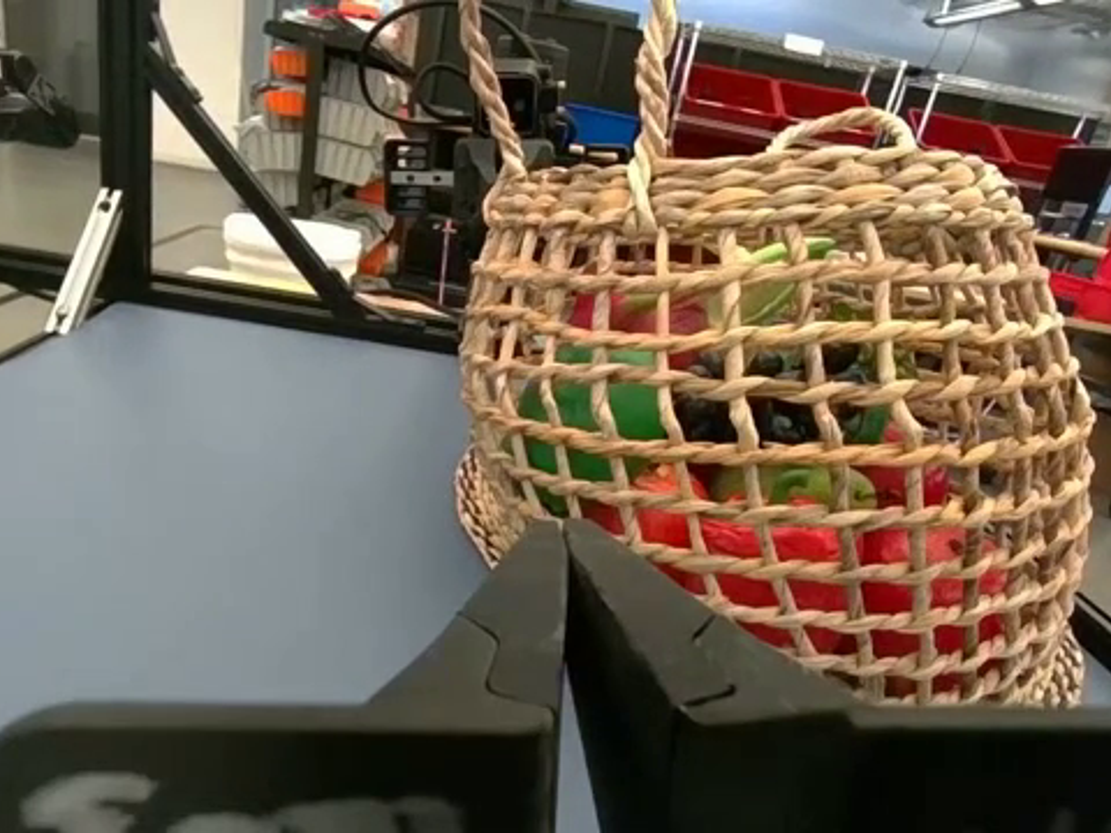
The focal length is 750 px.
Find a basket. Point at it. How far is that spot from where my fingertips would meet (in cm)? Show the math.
Where the fingertips would meet: pixel (556, 547), depth ≈ 10.9 cm
Basket: pixel (802, 413), depth ≈ 26.7 cm
Ahead = object depth − fingertip depth = 26.7 − 10.9 = 15.8 cm
Right of the fingertips ≈ 10.4 cm
Down from the fingertips ≈ -2.1 cm
Distance = √(ahead² + right² + down²) = √(15.8² + 10.4² + (-2.1)²) = 19.0 cm
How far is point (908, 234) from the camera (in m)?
0.27
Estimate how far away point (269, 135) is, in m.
2.50
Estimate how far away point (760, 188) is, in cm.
27.6
